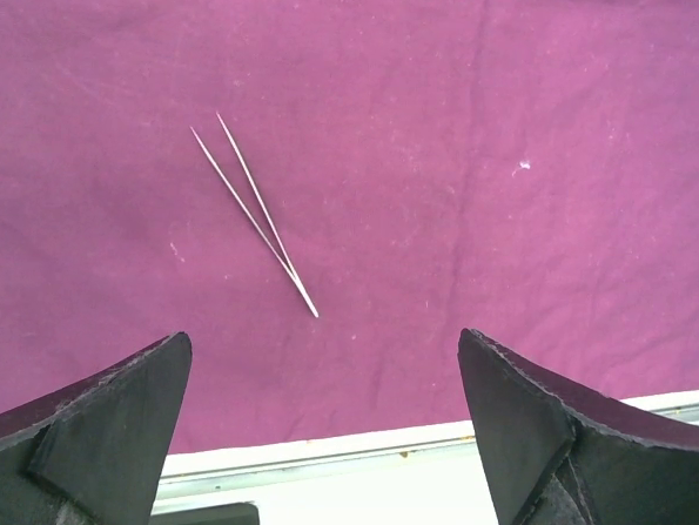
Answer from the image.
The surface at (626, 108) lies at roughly 12.1 in from the camera.
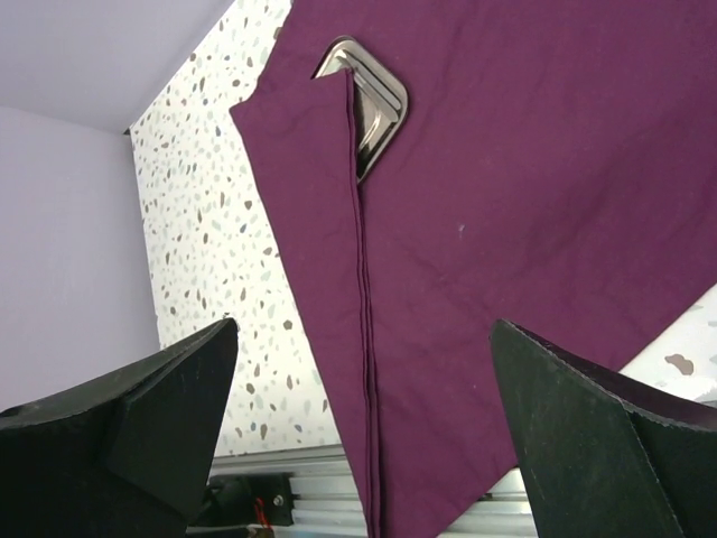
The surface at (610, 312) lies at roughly 14.2 in from the camera.
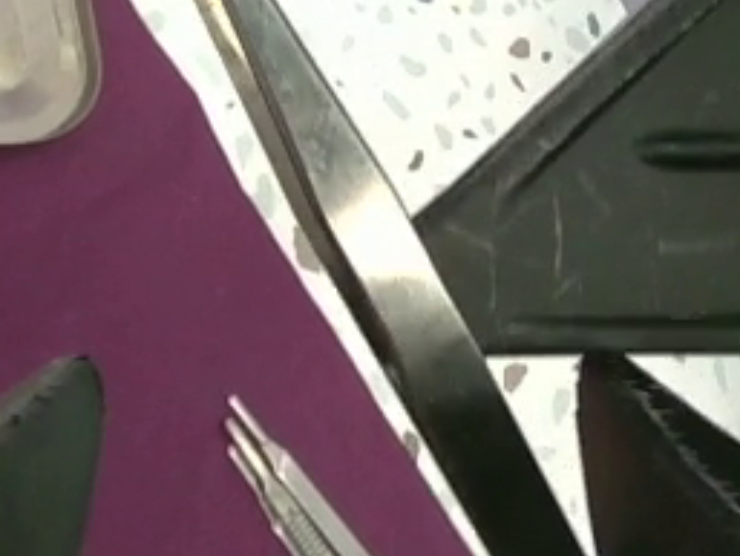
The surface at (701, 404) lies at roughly 25.6 in from the camera.
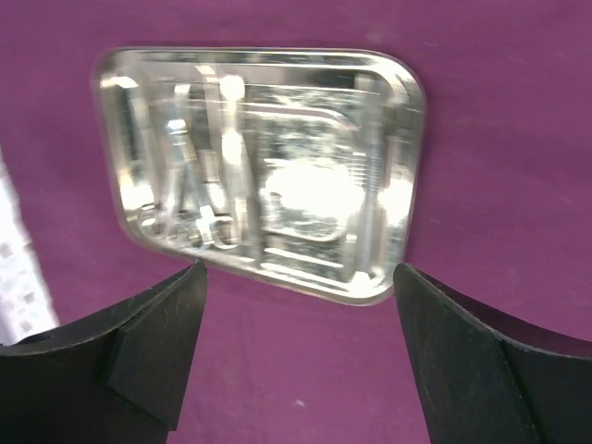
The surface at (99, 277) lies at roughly 15.6 in from the camera.
